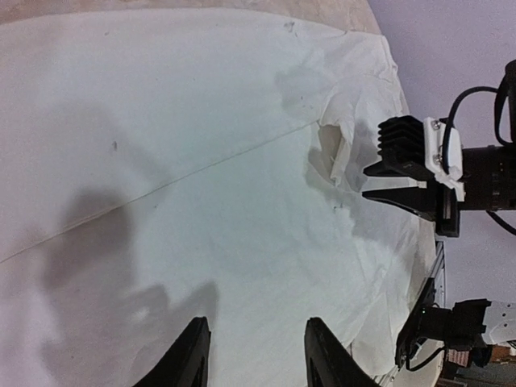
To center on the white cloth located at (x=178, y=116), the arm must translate left.
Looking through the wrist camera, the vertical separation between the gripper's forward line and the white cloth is 0.058 meters up.
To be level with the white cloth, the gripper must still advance 0.112 meters.
